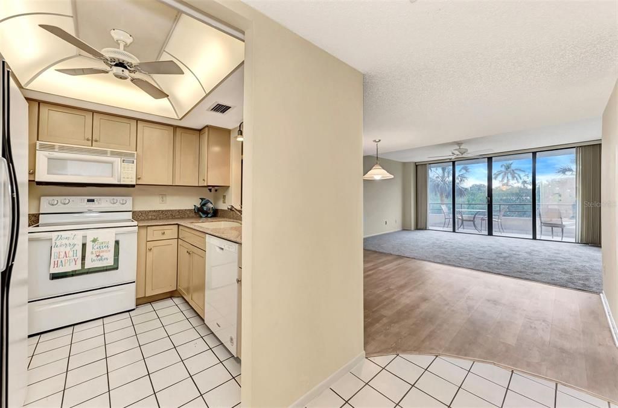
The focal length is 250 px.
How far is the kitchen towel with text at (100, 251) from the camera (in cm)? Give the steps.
Edge pixels: (99, 230), (99, 267)
Actual span ≈ 36.2 cm
Apparent span = 267 − 230 = 37 px
Distance = focal length × actual span / apparent span = 250 × 36.2 / 37 = 244.6 cm
